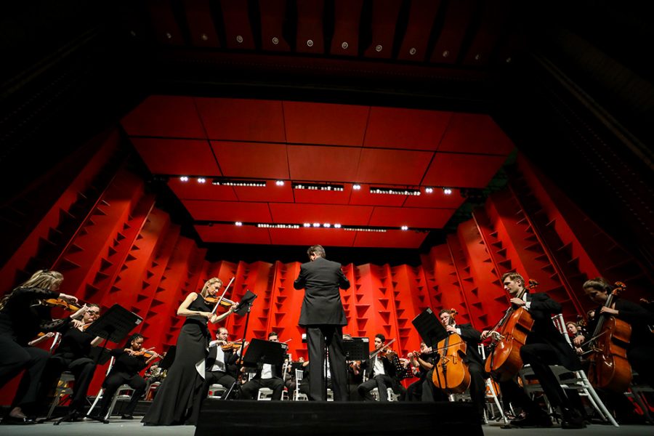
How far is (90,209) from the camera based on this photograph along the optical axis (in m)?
5.35

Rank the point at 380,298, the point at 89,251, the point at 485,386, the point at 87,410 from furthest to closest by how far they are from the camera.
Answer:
the point at 380,298 > the point at 89,251 > the point at 87,410 > the point at 485,386

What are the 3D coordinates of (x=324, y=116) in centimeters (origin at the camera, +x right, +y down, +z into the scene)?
(-5, -184, 511)

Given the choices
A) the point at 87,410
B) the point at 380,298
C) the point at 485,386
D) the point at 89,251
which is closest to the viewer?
the point at 485,386

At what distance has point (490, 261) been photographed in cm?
673

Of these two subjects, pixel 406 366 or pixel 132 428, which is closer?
pixel 132 428

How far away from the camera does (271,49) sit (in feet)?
13.9

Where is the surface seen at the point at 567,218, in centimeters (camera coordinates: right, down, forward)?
(422, 1, 493)

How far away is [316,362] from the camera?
2.49m

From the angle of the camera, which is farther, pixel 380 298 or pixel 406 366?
pixel 380 298

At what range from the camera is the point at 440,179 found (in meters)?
6.59

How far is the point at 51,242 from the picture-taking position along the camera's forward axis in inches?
188

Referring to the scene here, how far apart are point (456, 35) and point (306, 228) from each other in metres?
5.88

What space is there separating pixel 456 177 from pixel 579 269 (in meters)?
2.83

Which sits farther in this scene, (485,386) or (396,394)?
(396,394)

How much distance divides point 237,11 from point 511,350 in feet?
17.0

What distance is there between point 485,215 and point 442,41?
4.63 metres

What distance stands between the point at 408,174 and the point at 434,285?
3910 millimetres

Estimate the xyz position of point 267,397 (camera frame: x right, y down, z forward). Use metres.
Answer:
(-1.20, 3.62, 5.69)

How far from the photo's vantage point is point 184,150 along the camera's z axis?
5.94m

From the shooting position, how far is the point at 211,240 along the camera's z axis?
30.0 feet

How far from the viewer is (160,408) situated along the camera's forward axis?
8.34ft

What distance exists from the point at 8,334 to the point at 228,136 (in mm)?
4108
